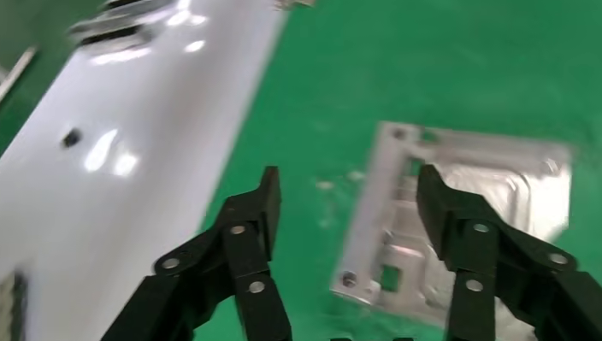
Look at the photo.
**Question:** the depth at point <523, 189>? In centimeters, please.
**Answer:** 24.1

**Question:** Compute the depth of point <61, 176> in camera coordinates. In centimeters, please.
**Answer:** 39.8

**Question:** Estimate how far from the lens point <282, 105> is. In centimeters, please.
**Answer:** 34.3

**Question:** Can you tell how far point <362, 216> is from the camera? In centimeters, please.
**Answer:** 26.7

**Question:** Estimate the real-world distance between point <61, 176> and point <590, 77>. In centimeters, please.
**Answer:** 48.7

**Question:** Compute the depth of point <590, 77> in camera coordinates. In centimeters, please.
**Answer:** 26.0

